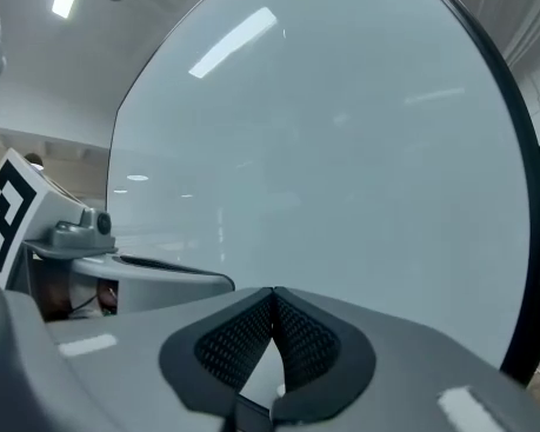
### Given the spot at <279, 105> and the spot at <164, 86>, return the one farther from the camera.
For the spot at <279, 105> versus the spot at <164, 86>, the deeper object is the spot at <164, 86>.

### What's the camera depth reading for the spot at <353, 298>?
The estimated depth of the spot at <353, 298> from the camera is 0.138 meters.

### Could you estimate how far the spot at <335, 212> is from the camera?
The distance from the camera to the spot at <335, 212> comes out to 0.144 meters.

### Estimate depth: the spot at <375, 184>.
The photo places the spot at <375, 184> at a depth of 0.125 meters.

### Looking at this photo, is the spot at <130, 170> farther from the camera than the spot at <291, 258>? (yes/no)
yes

